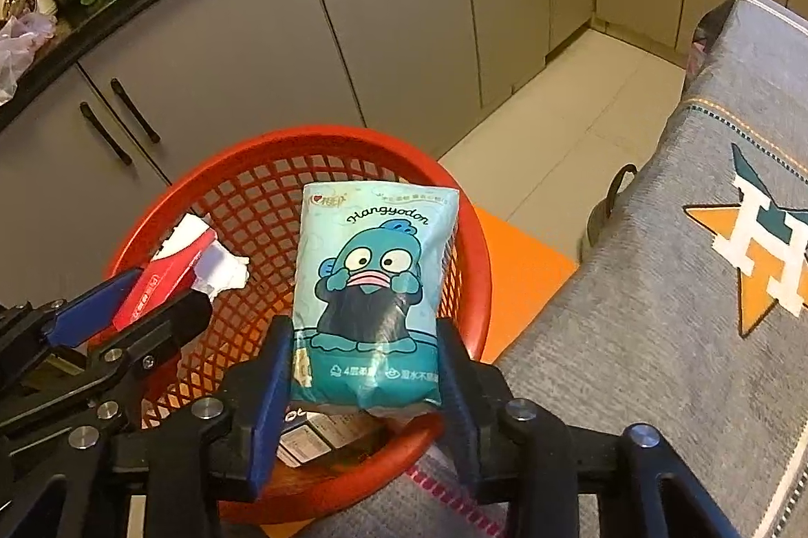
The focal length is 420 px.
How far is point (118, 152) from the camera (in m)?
0.57
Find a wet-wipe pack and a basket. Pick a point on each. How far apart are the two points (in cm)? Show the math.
Wet-wipe pack: pixel (374, 241), depth ~ 12.1 cm
Basket: pixel (248, 191), depth ~ 26.7 cm
Gap in the image plane ~ 7.9 cm
Depth gap = 26.7 - 12.1 = 14.6 cm
Distance = sqrt(gap in the image plane**2 + depth gap**2) = sqrt(7.9**2 + 14.6**2) = 16.6 cm
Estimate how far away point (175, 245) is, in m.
0.17
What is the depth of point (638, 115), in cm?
108.9
